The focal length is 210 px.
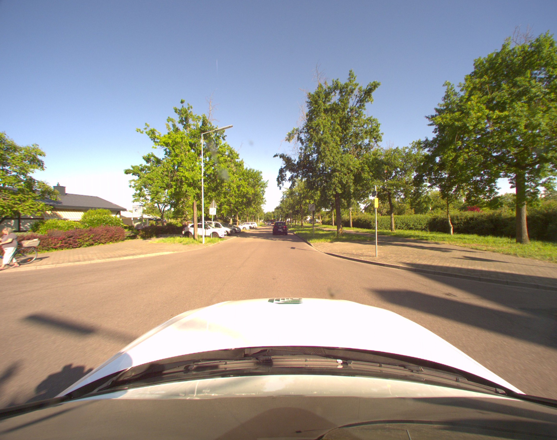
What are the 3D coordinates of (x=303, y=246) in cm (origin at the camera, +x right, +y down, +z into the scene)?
(144, 182, 1398)

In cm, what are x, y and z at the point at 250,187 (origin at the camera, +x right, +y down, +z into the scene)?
(-515, -502, 3347)

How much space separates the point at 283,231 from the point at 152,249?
14356 mm

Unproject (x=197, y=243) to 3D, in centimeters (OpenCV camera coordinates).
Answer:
(-641, 186, 1574)

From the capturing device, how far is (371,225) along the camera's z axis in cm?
3207

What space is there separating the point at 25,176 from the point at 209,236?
1334 centimetres

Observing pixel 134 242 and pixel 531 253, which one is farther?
pixel 134 242

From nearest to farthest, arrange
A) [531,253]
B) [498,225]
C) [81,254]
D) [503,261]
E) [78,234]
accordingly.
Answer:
[503,261], [531,253], [81,254], [78,234], [498,225]

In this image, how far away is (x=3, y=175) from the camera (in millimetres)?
12523

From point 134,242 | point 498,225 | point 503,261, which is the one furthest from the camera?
point 498,225

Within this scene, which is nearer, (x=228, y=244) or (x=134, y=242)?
(x=228, y=244)

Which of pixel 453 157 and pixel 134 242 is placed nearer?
pixel 453 157

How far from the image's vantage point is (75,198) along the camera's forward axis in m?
22.8

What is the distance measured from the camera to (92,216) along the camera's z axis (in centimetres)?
1998

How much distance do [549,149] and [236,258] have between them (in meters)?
12.7

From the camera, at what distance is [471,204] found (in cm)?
1313

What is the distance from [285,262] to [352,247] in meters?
5.57

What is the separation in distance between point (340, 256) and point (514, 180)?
29.5ft

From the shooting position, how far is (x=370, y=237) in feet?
52.5

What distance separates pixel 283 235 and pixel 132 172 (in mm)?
15575

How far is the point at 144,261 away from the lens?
9.07m

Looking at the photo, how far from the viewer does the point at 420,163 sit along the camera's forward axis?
1346cm

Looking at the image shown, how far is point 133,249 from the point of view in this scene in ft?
42.5
